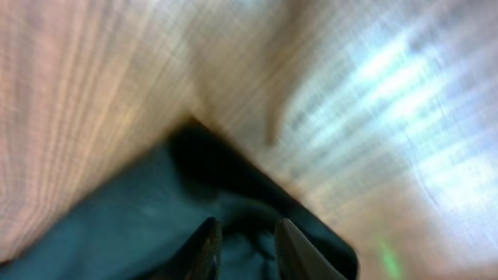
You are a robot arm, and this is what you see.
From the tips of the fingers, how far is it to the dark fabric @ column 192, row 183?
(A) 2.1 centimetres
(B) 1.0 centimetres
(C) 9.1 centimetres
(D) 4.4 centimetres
D
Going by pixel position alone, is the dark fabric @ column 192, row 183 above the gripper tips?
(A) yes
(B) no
A
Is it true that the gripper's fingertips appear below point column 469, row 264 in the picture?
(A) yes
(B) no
B
